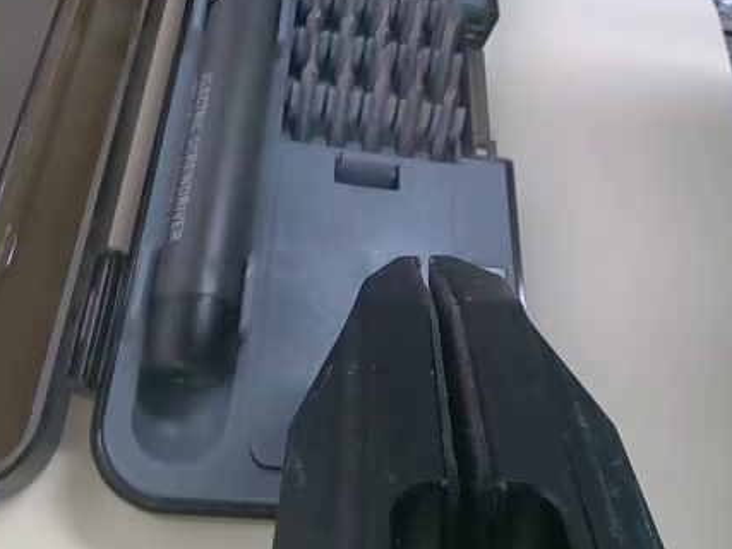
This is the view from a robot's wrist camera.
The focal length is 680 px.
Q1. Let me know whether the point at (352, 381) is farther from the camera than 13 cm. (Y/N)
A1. N

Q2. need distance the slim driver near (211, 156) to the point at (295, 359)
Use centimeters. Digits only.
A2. 4.4

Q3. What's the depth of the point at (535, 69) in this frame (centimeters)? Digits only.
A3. 18.8

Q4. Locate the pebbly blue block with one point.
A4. No pebbly blue block visible

